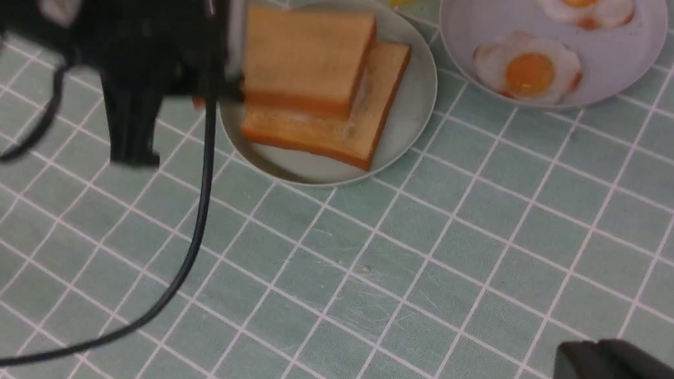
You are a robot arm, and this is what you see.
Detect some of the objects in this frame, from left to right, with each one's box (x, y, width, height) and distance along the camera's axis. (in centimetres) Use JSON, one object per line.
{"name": "white round plate", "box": [220, 0, 218, 186], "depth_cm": 50.6}
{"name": "bread slice", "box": [241, 42, 169, 129], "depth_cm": 47.5}
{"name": "bread slice", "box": [243, 5, 133, 114], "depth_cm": 47.2}
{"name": "white round plate", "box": [440, 0, 228, 110], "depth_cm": 50.0}
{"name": "fried egg", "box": [473, 32, 110, 72], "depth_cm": 50.1}

